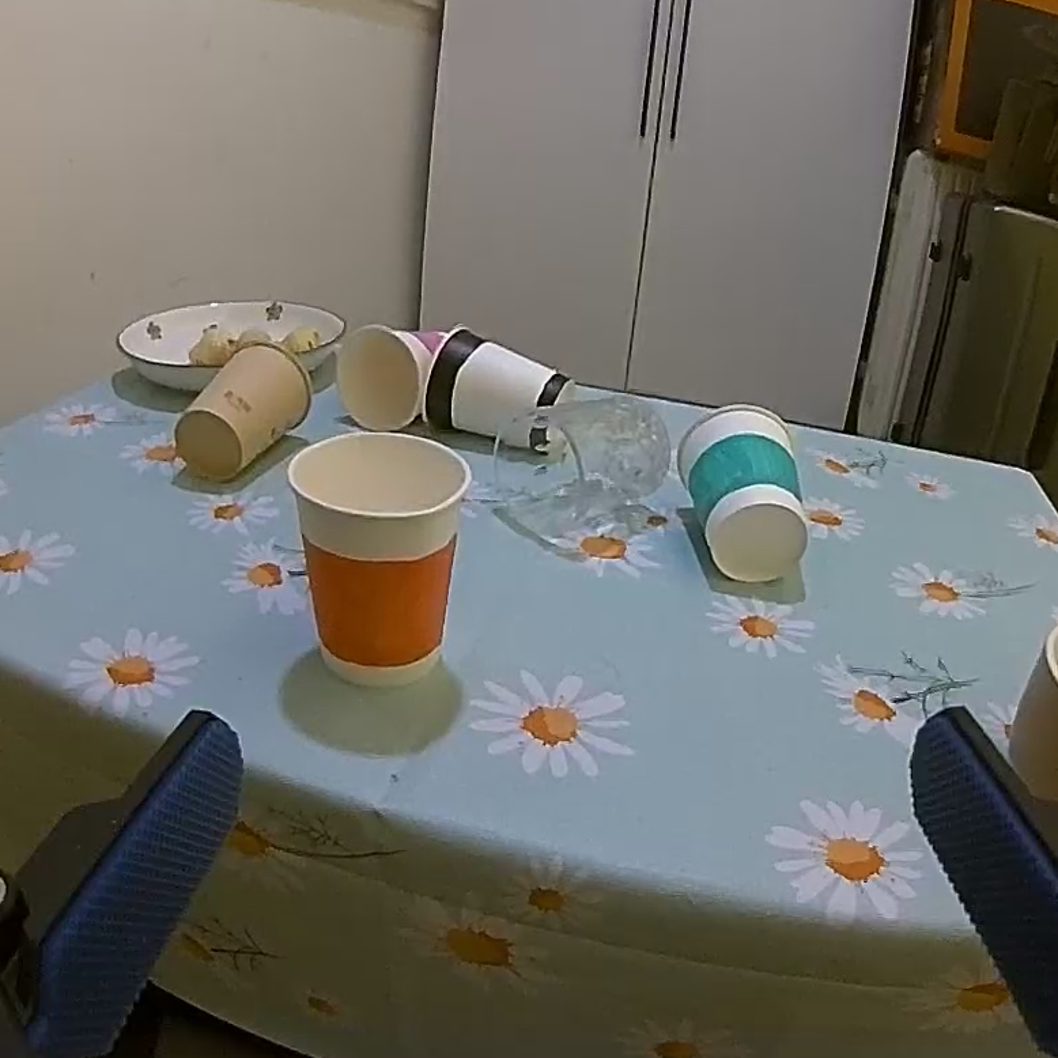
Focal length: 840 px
If you guide a person sharing the camera's view toward the teal-banded cup seen at x=735, y=456 by clock directions, with 12 straight ahead, is it closer to 3 o'clock or 9 o'clock? 3 o'clock
If the orange-sleeved paper cup seen at x=358, y=573 should be pushed away from the teal-banded cup seen at x=735, y=456, do the fingers go on its right or left side in the camera image? right
